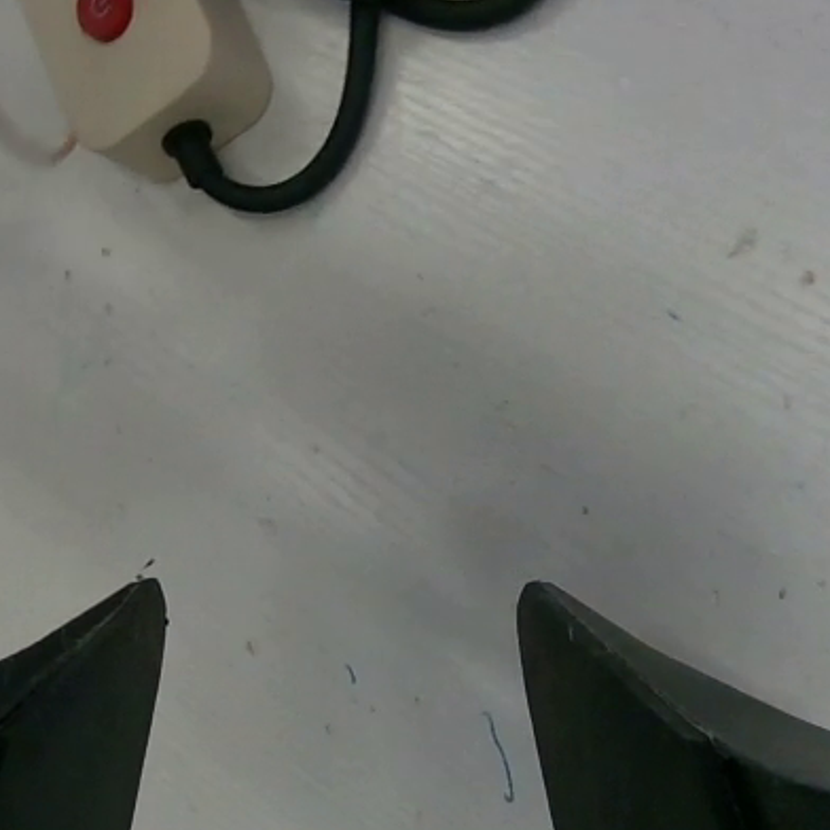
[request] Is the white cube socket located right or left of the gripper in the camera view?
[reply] Left.
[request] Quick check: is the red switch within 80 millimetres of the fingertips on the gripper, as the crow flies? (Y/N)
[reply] N.
